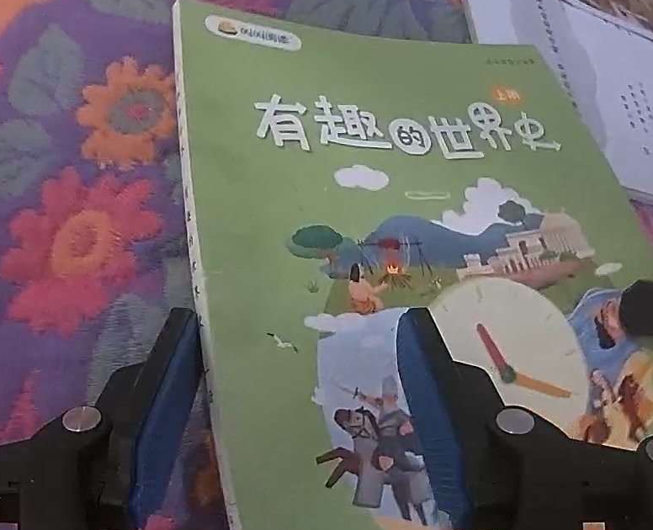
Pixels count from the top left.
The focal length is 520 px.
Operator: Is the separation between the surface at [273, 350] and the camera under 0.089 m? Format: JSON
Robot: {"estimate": false}
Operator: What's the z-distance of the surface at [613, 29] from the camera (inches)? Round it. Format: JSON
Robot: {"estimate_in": 11}
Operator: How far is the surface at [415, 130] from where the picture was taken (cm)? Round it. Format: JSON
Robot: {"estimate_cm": 17}
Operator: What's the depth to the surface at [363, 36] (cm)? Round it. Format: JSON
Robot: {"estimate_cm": 19}
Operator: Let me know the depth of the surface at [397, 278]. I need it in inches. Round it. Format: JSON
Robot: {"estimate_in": 6}
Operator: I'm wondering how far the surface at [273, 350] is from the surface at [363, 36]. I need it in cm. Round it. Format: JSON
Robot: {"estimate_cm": 13}
